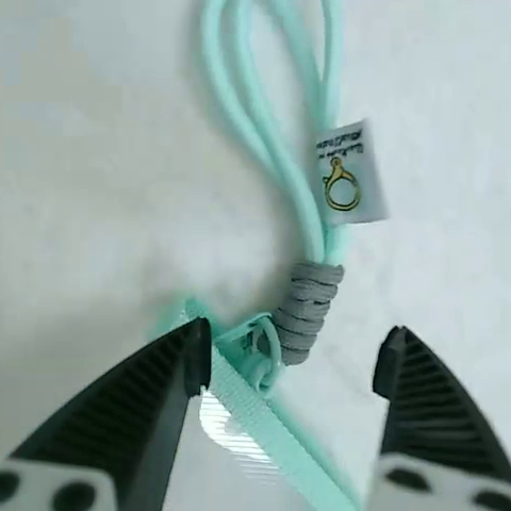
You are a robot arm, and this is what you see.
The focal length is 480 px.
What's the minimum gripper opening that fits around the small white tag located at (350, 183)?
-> 0.7 inches.
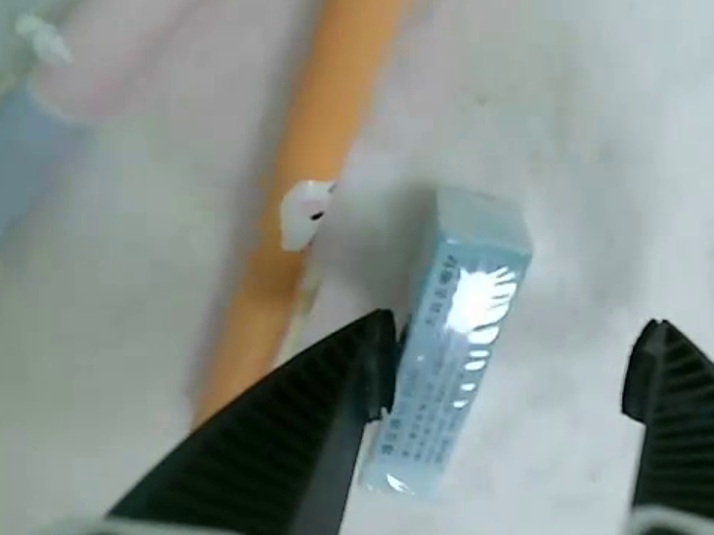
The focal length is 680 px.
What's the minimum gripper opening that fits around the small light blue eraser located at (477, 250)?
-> 0.7 inches.
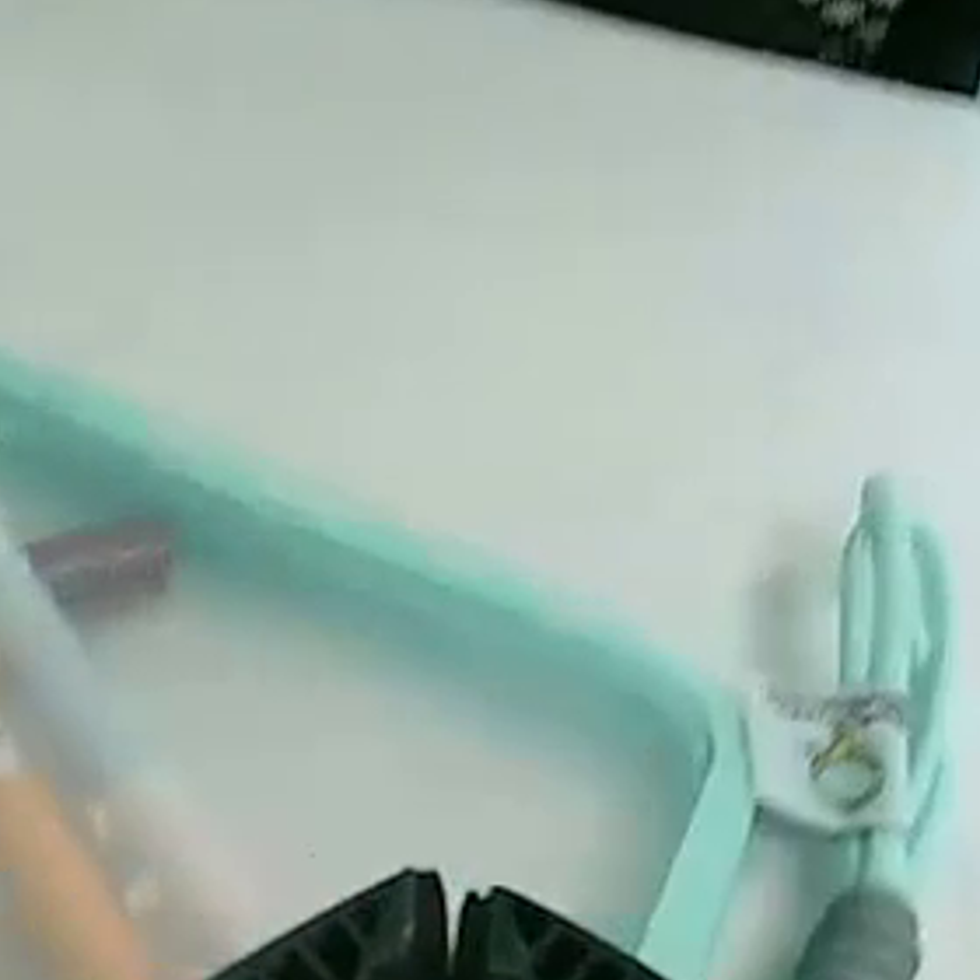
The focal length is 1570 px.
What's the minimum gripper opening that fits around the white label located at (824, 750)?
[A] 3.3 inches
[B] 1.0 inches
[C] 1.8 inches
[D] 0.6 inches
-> B
